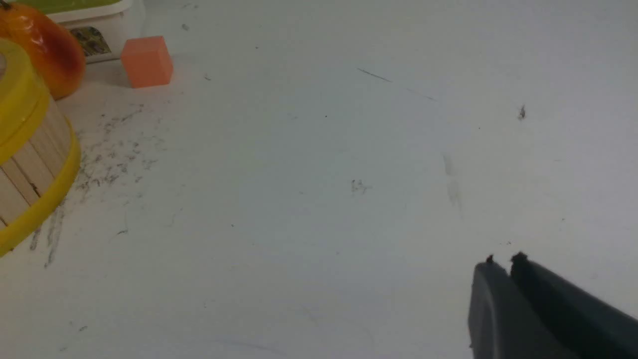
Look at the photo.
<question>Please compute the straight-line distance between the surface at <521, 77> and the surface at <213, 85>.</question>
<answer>~28.7 cm</answer>
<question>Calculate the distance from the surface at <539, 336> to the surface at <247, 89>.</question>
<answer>~38.7 cm</answer>
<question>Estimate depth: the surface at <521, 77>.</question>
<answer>~40.1 cm</answer>
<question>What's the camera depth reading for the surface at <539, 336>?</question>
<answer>~8.3 cm</answer>
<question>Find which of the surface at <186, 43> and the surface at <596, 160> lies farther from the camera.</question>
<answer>the surface at <186, 43></answer>
